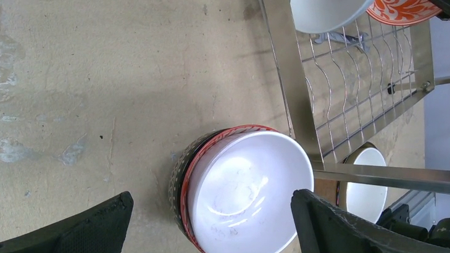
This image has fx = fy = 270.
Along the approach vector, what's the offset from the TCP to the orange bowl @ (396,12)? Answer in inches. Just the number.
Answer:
10.0
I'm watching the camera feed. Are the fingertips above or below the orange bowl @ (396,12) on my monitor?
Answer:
Below
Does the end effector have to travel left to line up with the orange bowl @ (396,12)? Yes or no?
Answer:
No
